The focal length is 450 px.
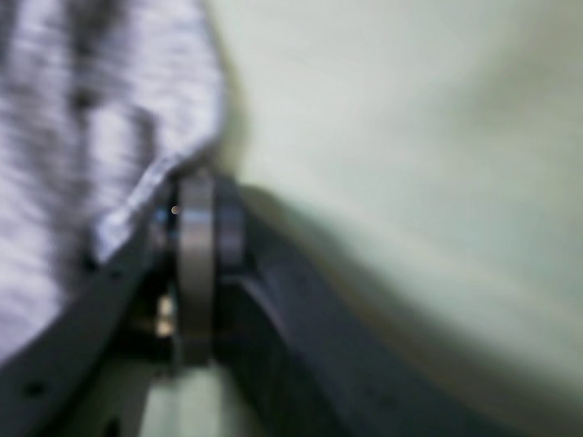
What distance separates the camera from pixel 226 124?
0.433ft

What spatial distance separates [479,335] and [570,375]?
0.054 feet

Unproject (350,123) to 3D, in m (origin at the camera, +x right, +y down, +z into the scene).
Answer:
(0.014, -0.024, 0.121)

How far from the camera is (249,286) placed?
83mm

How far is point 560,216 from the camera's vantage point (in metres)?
0.104

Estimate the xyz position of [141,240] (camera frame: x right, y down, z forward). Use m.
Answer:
(-0.032, 0.005, 0.091)

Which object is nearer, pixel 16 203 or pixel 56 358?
pixel 56 358

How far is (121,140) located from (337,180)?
0.067 meters

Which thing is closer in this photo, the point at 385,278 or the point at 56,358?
the point at 56,358

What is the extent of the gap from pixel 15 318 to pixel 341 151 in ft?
0.344

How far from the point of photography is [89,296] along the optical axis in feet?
0.238

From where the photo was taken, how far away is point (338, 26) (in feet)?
0.414

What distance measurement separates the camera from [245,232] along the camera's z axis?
0.308ft

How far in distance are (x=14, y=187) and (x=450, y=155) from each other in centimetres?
12.2

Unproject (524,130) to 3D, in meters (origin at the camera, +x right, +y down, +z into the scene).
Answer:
(0.049, -0.019, 0.109)

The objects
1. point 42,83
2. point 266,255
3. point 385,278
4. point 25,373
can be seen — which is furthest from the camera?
point 42,83

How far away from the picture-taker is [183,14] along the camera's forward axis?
5.60 inches

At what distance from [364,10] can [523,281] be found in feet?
0.252

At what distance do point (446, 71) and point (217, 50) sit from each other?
0.065 metres

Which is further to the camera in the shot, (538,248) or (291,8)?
(291,8)

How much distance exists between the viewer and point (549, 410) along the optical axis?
3.84 inches

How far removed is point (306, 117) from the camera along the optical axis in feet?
0.408

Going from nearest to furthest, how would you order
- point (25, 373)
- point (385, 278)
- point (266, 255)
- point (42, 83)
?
point (25, 373) → point (266, 255) → point (385, 278) → point (42, 83)
